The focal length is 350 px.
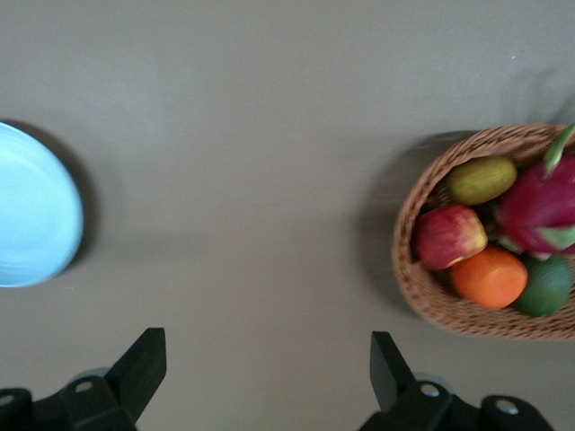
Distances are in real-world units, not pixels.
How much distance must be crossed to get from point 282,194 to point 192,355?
0.26m

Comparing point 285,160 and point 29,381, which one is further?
point 29,381

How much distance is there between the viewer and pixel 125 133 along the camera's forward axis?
397 mm

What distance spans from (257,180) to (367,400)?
0.36m

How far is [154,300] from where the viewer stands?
1.491 ft

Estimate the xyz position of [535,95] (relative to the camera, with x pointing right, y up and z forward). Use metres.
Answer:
(0.282, 0.142, 0.396)

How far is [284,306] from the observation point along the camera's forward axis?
0.46 m

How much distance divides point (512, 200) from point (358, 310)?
0.738 ft

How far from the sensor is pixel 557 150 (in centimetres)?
33.7

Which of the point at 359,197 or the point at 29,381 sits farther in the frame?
the point at 29,381

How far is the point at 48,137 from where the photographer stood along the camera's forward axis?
0.40 metres

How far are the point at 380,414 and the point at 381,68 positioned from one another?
14.80 inches

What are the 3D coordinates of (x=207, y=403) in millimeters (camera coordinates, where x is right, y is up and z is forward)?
(-119, -267, 502)

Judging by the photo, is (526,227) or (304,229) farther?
(304,229)

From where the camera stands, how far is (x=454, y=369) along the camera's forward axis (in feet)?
1.62

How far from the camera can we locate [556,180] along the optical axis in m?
0.33

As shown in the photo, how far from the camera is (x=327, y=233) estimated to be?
0.43m
